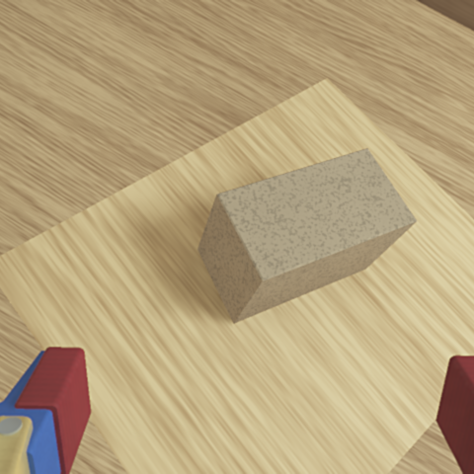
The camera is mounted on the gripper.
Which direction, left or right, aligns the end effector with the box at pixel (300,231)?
right

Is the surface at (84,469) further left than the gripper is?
yes

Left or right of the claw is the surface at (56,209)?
left

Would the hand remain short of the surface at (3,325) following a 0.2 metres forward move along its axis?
no

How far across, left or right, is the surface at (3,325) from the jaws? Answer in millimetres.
144 millimetres left

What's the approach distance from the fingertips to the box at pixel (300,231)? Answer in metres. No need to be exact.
approximately 0.17 metres

